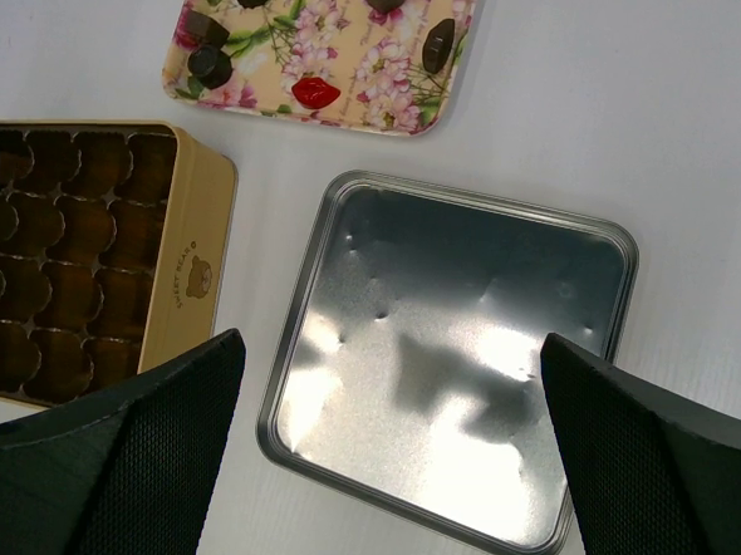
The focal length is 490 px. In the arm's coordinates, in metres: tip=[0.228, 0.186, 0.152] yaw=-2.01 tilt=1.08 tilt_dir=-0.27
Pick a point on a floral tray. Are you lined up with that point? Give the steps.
Floral tray: pixel (324, 34)
Going straight down, the gripper lands at: (468, 361)
Error right in the picture ≈ -0.090 m
Error up in the picture ≈ 0.218 m
Picture right, in the arm's axes = (cos(yaw), sin(yaw)) = (cos(-2.01), sin(-2.01)) = (-0.425, -0.905)
Picture up, in the arm's axes = (-sin(yaw), cos(yaw)) = (0.905, -0.425)
Move = error right × picture right + error up × picture up = -0.090 × (-0.425, -0.905) + 0.218 × (0.905, -0.425) = (0.236, -0.011) m
Goal = tip + move = (0.228, 0.186) + (0.236, -0.011) = (0.464, 0.175) m
Length of the move = √(0.236² + (-0.011)²) = 0.236 m
Lined up (within 0.02 m)? 0.236 ≥ 0.02, so no
